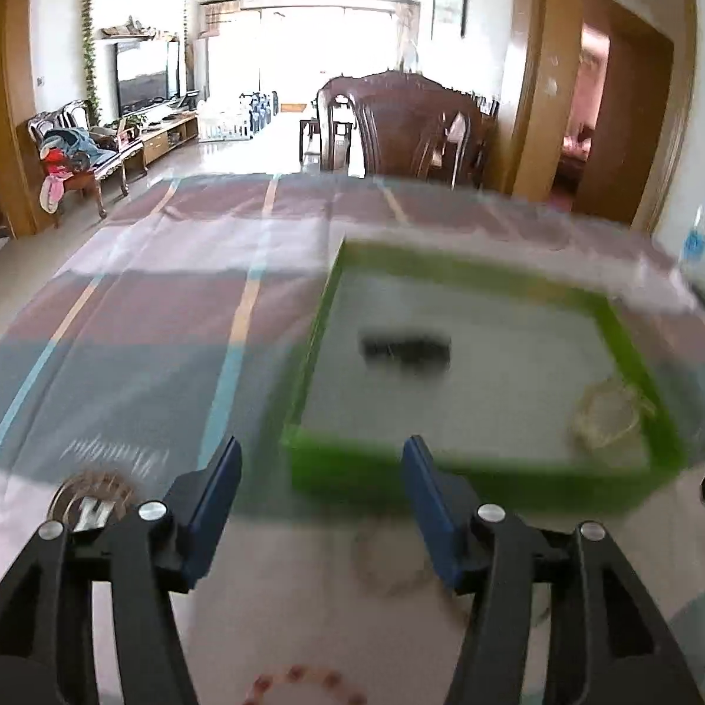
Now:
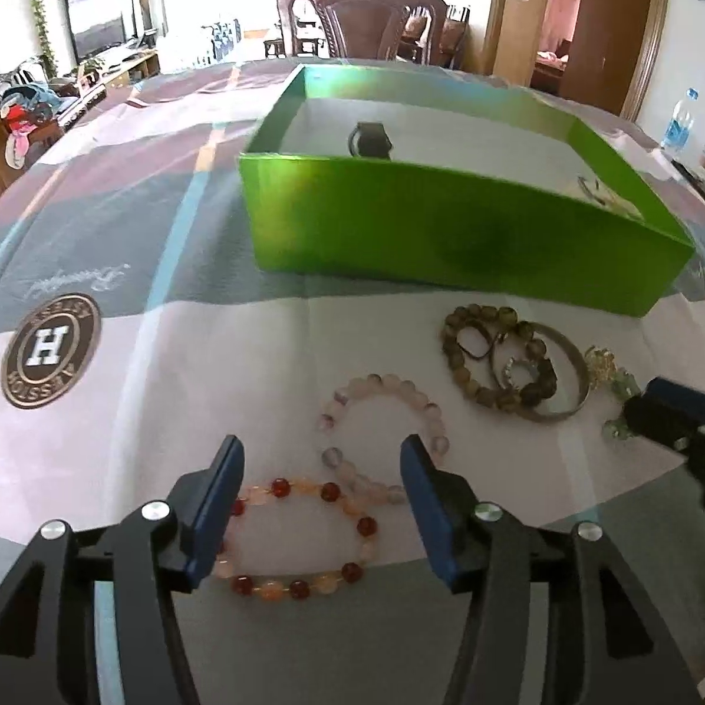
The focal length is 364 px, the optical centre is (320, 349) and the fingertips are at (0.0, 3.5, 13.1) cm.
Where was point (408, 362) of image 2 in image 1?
[415, 610]
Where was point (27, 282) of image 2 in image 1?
[67, 434]
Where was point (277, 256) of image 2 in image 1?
[313, 485]
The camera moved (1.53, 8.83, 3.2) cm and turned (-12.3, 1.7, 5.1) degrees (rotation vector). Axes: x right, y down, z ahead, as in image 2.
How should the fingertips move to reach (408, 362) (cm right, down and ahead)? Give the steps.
Same point in image 1: (415, 610)
Lens distortion: too large to triangulate
Estimated depth ≈ 16.8 cm
Right of the camera = (x - centre x) · depth / focal length = (408 - 320) · 16.8 / 364 = 4.1 cm
Down from the camera = (y - centre y) · depth / focal length = (362 - 349) · 16.8 / 364 = 0.6 cm
From the fingertips = (right, down, depth) - fingertips = (4.1, 0.6, 16.8) - (0.0, 3.5, 13.1) = (4.1, -2.9, 3.7) cm
Between the fingers? no
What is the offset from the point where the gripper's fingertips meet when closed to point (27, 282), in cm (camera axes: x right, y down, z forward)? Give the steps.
Same point in image 1: (67, 434)
Lens distortion: too large to triangulate
Estimated depth ≈ 20.4 cm
Right of the camera ≈ -22.1 cm
Down from the camera ≈ -5.1 cm
From the fingertips = (right, down, depth) - fingertips = (-22.1, -5.1, 20.4) - (0.0, 3.5, 13.1) = (-22.1, -8.6, 7.3) cm
Between the fingers? no
